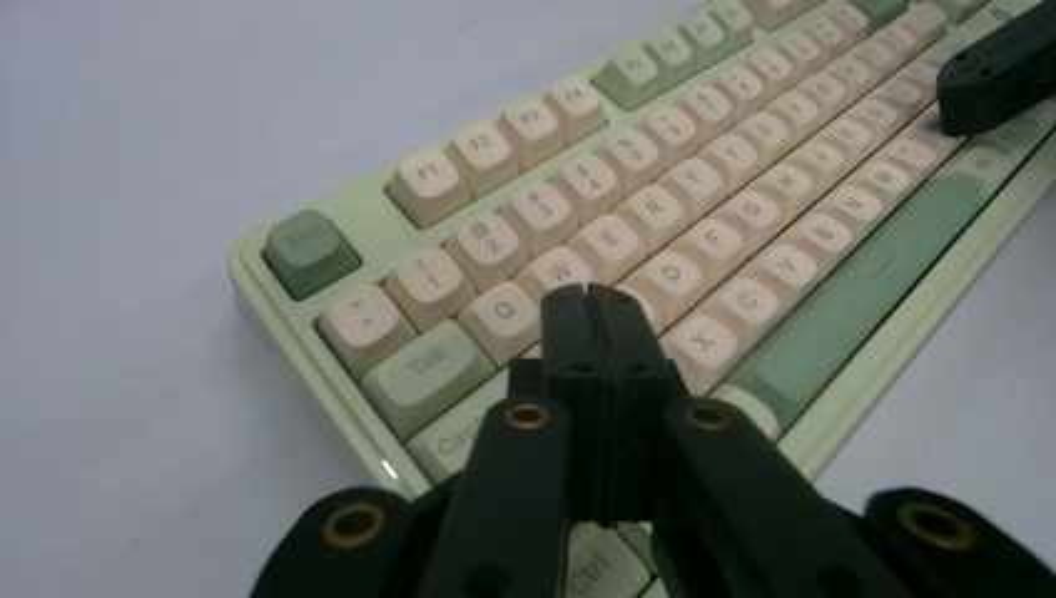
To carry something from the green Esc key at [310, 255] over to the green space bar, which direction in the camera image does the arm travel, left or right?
right

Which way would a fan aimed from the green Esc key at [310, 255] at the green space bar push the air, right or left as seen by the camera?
right

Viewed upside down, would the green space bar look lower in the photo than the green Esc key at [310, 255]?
no

